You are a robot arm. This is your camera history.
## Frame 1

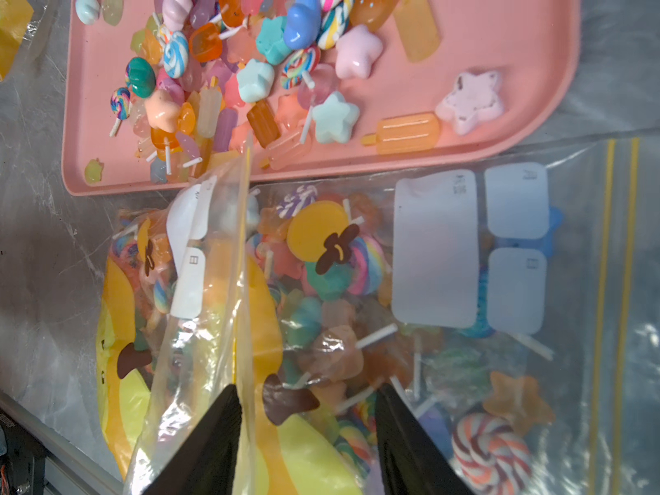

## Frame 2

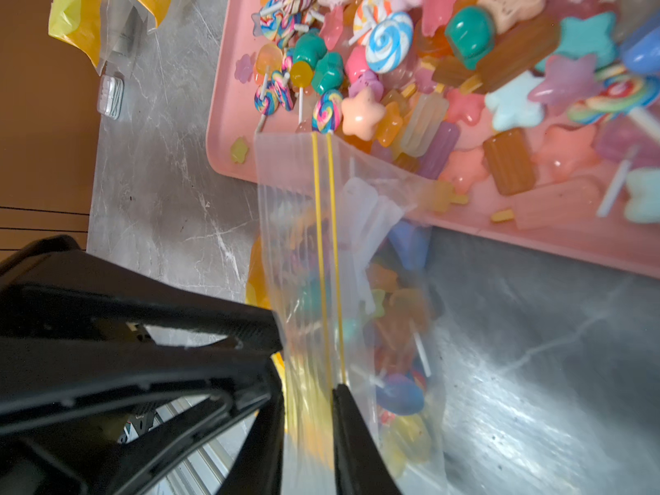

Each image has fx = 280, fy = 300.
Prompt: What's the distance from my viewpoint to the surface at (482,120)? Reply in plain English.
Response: Looking through the camera, the surface at (482,120) is about 14.0 cm away.

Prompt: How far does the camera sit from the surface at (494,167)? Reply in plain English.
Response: From the viewpoint of this photo, the surface at (494,167) is 13.5 cm away.

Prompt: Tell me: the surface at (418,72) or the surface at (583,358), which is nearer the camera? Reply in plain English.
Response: Of the surface at (583,358) and the surface at (418,72), the one nearer the lens is the surface at (583,358).

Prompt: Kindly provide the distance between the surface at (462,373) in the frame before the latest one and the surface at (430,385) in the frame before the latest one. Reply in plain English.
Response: The distance of the surface at (462,373) in the frame before the latest one from the surface at (430,385) in the frame before the latest one is about 1.4 cm.

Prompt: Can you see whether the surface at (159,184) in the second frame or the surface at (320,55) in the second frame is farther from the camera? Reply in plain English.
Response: Comparing the surface at (159,184) in the second frame with the surface at (320,55) in the second frame, the object at greater depth is the surface at (159,184) in the second frame.

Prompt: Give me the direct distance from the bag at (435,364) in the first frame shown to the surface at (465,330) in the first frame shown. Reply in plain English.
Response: The bag at (435,364) in the first frame shown and the surface at (465,330) in the first frame shown sit about 2.5 cm from each other.

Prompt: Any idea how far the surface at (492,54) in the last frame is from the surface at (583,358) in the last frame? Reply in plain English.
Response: The Euclidean distance from the surface at (492,54) in the last frame to the surface at (583,358) in the last frame measures 12.5 cm.

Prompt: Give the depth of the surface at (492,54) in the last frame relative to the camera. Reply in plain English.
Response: From where the picture was taken, the surface at (492,54) in the last frame is about 12.4 cm away.

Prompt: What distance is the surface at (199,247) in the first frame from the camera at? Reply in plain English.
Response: The range from the camera to the surface at (199,247) in the first frame is 11.4 cm.

